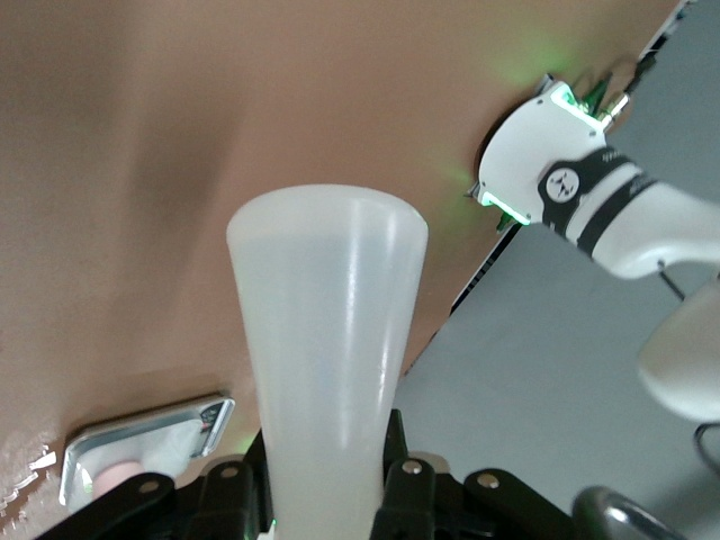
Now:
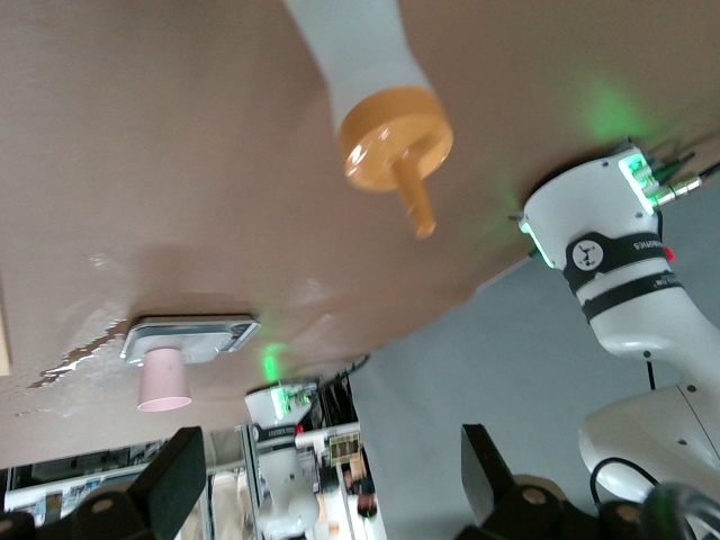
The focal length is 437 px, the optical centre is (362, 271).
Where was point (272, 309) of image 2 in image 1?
[243, 379]
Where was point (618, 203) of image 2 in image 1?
[567, 130]
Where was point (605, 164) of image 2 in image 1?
[540, 102]
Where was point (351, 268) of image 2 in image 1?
hidden
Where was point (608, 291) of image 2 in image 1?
[597, 212]
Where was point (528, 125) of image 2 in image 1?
[459, 64]
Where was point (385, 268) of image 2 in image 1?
hidden
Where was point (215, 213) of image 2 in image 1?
[145, 235]
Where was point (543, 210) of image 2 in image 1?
[499, 165]
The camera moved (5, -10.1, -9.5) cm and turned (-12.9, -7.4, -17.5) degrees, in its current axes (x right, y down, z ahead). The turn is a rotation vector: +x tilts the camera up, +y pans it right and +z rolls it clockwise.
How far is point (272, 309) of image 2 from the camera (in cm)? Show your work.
Same point in image 1: (243, 379)
Lens distortion: small
Corrected for the turn = (243, 379) rotated by (12.9, 7.4, 17.5) degrees = (292, 248)
Disparity in y = 248 − 309 = -61 px
Pixels from centre = 248 − 271 = -23 px
Depth = (focal length × move down − pixels from centre × move ahead) ÷ disparity = (437 × (-10.1) − (-23) × (-9.5)) ÷ (-61) = (-4413.7 − 218.5) ÷ (-61) = -4632.2 ÷ (-61) = 75.9 cm
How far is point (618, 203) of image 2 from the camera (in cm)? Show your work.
Same point in image 1: (567, 130)
Lens distortion: small
Corrected for the turn = (567, 130) rotated by (12.9, 7.4, 17.5) degrees = (721, 89)
Disparity in y = 89 − 203 = -114 px
Pixels from centre = 89 − 271 = -182 px
Depth = (focal length × move down − pixels from centre × move ahead) ÷ disparity = (437 × (-10.1) − (-182) × (-9.5)) ÷ (-114) = (-4413.7 − 1729) ÷ (-114) = -6142.7 ÷ (-114) = 53.9 cm
